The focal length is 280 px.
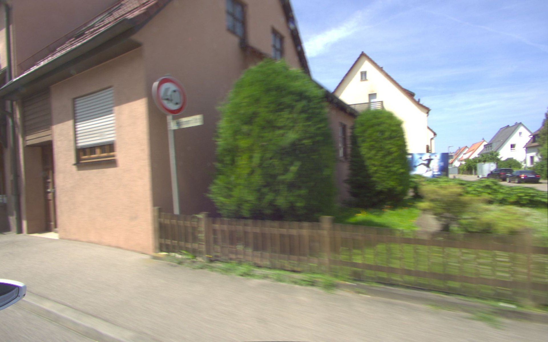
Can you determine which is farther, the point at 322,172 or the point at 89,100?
the point at 89,100

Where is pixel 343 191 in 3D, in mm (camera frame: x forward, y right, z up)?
(10004, 2476, -541)

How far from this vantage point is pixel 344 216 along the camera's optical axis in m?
7.08

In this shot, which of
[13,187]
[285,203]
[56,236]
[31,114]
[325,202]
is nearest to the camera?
[285,203]

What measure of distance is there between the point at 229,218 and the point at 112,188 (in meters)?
2.26

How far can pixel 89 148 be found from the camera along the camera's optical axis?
18.8 ft

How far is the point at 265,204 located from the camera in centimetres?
417

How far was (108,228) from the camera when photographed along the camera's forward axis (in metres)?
5.33

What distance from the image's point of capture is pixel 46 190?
7.45 m

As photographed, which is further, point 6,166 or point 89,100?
point 6,166

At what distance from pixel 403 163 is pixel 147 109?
659cm

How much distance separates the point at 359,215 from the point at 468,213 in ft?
8.40

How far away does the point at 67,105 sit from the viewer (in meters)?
5.99

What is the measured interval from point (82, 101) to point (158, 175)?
2666 millimetres

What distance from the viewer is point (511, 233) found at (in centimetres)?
439

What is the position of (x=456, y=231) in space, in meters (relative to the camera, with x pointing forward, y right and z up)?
(5.35, 3.48, -1.02)

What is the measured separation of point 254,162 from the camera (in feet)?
13.8

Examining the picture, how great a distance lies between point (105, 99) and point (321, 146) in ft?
13.7

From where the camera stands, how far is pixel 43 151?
24.5 feet

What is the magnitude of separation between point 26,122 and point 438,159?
24.6 m

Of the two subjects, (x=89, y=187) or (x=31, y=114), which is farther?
(x=31, y=114)

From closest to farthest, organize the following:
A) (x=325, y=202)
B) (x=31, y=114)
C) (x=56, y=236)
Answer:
(x=325, y=202), (x=56, y=236), (x=31, y=114)

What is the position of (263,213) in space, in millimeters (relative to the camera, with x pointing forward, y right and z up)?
(4290, -165, -548)
